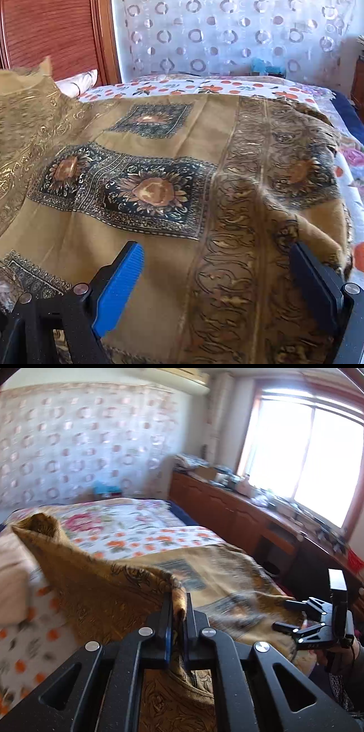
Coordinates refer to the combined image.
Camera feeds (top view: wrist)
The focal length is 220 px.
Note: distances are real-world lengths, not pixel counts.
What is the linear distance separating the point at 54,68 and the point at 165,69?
1.381 metres

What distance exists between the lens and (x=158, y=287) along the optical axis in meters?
0.120

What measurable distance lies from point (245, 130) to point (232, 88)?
0.605 feet

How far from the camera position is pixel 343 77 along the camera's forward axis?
1.446 metres

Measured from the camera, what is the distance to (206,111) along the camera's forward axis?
0.965ft

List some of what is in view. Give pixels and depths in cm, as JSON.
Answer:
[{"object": "floral bedcover", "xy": [363, 172], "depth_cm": 53.4}]

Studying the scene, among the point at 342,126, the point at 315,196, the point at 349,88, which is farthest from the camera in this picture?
the point at 349,88

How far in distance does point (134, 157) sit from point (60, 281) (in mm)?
140

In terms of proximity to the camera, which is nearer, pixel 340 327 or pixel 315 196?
pixel 340 327

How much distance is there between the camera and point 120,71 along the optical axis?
7.079 ft

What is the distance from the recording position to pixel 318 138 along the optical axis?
0.638ft

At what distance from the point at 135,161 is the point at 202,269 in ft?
0.434

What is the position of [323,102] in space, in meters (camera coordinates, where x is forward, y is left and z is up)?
(0.945, -0.746, 0.443)

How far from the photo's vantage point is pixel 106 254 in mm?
143

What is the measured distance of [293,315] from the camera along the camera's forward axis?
0.088m

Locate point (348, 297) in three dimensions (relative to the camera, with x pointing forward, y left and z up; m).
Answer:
(0.054, -0.059, -0.043)

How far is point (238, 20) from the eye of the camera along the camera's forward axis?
1.508 metres

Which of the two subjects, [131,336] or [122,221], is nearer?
[131,336]
